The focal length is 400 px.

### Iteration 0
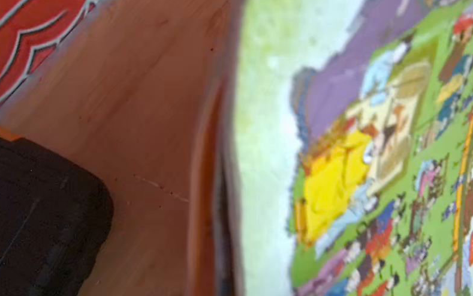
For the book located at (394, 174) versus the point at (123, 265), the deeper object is the point at (123, 265).

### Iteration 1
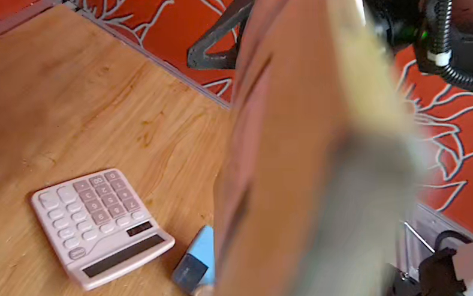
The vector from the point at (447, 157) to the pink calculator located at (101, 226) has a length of 653 millimetres.
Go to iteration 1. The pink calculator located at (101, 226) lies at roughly 486 millimetres from the camera.
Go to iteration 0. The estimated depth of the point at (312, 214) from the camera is 98 millimetres.
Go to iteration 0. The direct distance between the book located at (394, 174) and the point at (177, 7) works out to 448 millimetres.
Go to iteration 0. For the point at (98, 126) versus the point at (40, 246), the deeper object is the point at (98, 126).
